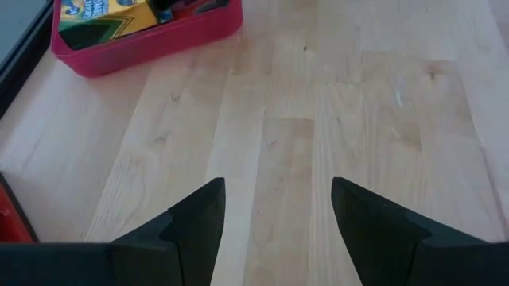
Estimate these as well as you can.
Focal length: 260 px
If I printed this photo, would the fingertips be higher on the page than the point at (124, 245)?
yes
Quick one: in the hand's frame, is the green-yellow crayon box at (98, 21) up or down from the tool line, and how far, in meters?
up by 0.088 meters
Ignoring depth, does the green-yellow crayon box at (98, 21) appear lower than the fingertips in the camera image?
no
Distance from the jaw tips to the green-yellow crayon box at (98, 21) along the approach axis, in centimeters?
approx. 21.2 centimeters
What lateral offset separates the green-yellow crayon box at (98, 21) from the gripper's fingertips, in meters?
left by 0.184 meters
